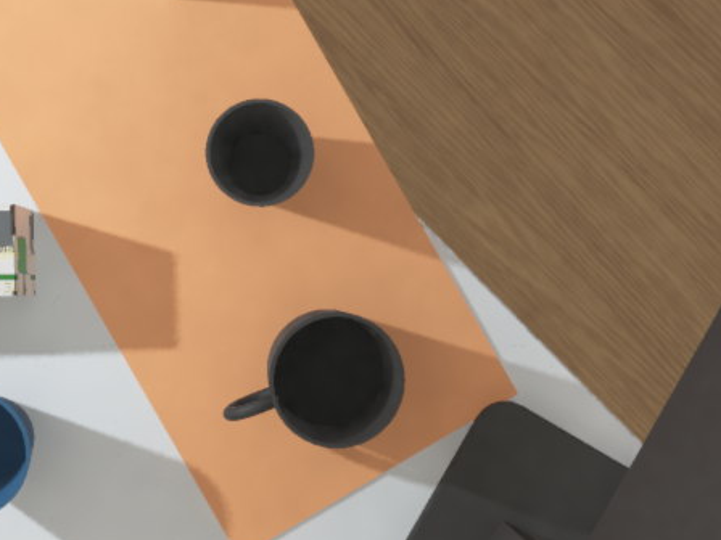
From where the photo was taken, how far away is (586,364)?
1.72m

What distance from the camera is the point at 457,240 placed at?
1.70 metres

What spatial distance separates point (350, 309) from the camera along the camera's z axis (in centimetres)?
91.2

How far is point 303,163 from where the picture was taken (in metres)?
0.85

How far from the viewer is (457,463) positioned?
0.91m

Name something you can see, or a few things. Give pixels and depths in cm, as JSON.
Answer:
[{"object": "mug", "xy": [329, 380], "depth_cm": 90.6}]

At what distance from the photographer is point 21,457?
34.89 inches

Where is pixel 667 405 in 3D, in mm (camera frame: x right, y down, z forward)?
(205, 91, 807)

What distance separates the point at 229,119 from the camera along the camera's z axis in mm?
831

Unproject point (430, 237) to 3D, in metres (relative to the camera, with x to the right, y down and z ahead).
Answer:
(0.054, -0.025, 0.921)

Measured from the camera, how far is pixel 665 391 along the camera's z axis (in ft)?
5.66
